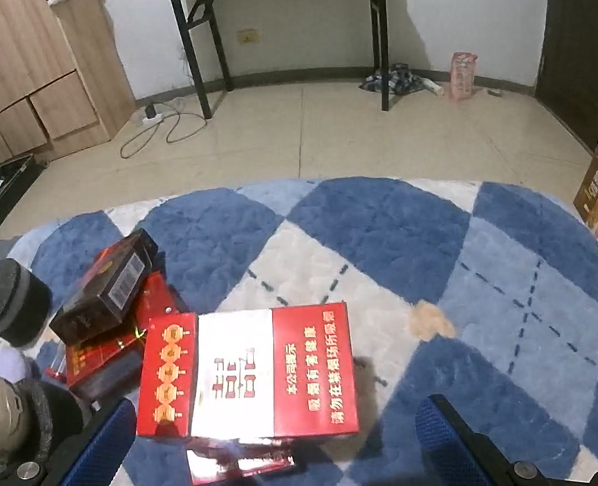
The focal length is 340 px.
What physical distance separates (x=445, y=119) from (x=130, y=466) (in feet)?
5.197

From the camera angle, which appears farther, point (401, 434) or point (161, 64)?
point (161, 64)

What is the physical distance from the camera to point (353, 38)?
1.565 m

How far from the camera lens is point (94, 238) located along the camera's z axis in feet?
0.982

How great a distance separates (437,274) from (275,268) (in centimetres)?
11.5

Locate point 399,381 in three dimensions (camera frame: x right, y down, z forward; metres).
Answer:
(0.059, 0.078, 0.180)

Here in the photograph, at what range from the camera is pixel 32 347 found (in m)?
0.225

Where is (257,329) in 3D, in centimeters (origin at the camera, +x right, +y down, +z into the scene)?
(-1.8, 3.7, 14.5)

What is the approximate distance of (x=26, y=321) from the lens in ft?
0.722

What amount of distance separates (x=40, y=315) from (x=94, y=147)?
168.3 centimetres

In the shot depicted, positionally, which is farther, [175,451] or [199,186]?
[199,186]

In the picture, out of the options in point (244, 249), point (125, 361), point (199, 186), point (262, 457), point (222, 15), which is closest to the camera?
point (262, 457)

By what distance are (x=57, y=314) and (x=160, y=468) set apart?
0.405 ft

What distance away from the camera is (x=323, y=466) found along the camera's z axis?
0.516ft

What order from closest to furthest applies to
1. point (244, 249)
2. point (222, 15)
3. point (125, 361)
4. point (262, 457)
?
point (262, 457)
point (125, 361)
point (244, 249)
point (222, 15)

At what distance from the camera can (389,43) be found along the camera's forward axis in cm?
156.5

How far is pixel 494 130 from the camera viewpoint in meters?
1.304

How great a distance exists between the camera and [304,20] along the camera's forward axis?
4.965ft

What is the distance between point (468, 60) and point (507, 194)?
5.036 feet

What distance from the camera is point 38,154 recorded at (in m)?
1.528

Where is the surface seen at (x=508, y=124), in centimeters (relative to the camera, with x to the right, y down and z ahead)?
(99.3, -60.1, 134.5)

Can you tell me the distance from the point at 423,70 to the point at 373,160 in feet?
3.055
